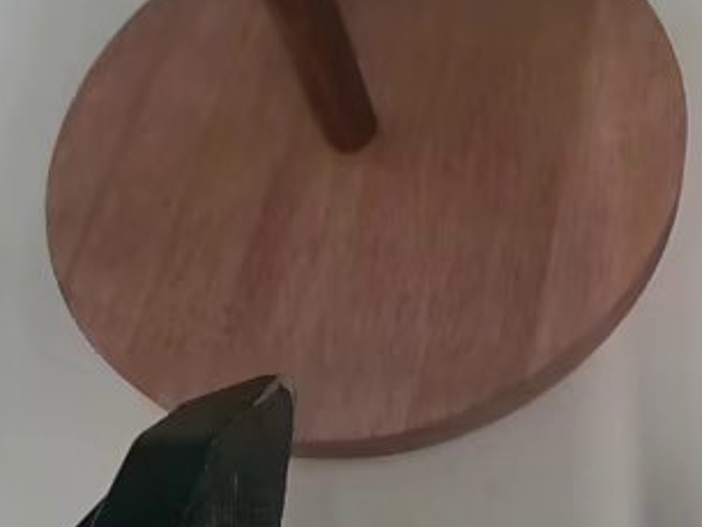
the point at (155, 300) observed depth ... 0.201 m
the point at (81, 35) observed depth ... 0.263 m
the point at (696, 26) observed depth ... 0.212 m
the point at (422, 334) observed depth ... 0.180 m
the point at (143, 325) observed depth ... 0.199 m
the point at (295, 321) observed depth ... 0.189 m
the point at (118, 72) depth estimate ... 0.235 m
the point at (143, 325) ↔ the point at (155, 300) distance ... 0.006 m
